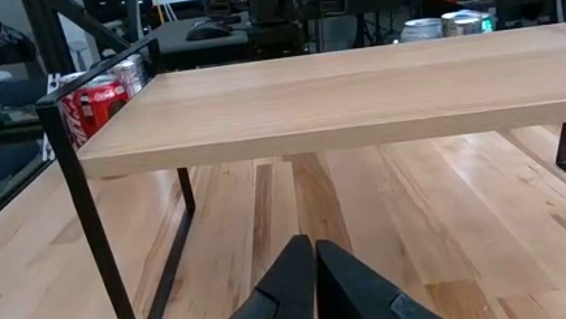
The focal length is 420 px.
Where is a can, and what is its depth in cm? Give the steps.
Pixel: (423, 29)
Edges: (403, 31), (441, 27)
Apparent span = √((441 − 403)² + (31 − 27)²) = 38 px
True span ≈ 5.4 cm
Depth = focal length × true span / apparent span = 420 × 5.4 / 38 = 59.7 cm
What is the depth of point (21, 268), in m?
0.402
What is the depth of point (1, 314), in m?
0.347
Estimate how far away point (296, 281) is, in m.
0.078
